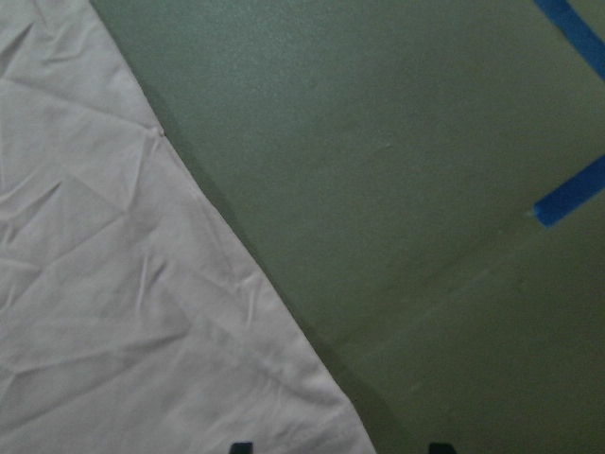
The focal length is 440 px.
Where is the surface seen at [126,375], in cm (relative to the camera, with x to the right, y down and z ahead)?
(-6.6, 5.6, 16.4)

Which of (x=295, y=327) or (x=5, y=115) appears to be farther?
(x=5, y=115)

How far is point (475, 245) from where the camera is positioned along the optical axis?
0.16 m

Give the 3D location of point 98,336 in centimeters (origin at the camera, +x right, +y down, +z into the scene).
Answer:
(-7.8, 4.2, 16.7)

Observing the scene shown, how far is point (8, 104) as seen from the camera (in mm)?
186

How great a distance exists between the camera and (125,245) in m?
0.17

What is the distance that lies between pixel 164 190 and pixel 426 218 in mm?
103

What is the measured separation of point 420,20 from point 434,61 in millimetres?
19

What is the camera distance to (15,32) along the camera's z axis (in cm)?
19.2

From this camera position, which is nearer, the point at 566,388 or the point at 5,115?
the point at 566,388

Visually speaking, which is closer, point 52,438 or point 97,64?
point 52,438

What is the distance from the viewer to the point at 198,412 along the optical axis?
0.523 ft

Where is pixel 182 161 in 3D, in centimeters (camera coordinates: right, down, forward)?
(-4.9, -2.6, 17.6)

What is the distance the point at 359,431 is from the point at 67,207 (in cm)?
14.2

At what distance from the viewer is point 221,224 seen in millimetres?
171

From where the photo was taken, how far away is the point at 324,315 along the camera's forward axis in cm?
16.2

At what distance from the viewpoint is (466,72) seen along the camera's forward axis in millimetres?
174

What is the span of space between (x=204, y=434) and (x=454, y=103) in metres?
0.16

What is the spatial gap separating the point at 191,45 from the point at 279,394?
0.474ft

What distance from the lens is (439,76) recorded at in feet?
0.57

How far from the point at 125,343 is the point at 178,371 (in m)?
0.02
